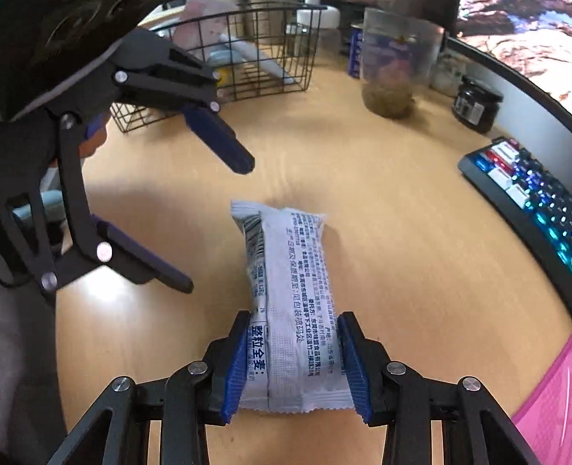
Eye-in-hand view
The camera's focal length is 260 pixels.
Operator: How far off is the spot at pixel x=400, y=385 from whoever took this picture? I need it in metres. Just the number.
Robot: 0.062
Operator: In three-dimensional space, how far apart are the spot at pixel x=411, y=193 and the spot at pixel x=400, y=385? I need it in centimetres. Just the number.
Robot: 15.8
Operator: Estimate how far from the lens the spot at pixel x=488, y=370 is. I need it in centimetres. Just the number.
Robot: 10.2
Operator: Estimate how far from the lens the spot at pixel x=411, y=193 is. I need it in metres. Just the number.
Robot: 0.185
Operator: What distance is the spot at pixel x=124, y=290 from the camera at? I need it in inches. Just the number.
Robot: 5.5
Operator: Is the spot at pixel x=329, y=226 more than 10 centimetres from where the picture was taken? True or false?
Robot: true
